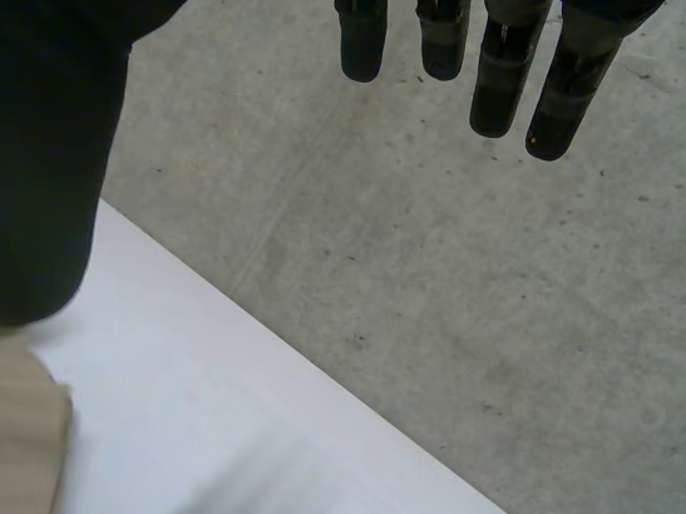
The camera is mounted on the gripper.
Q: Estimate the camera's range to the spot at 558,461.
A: 66.6 centimetres
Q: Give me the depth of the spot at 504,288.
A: 66.8 centimetres
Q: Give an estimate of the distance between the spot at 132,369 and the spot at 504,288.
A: 47.2 centimetres
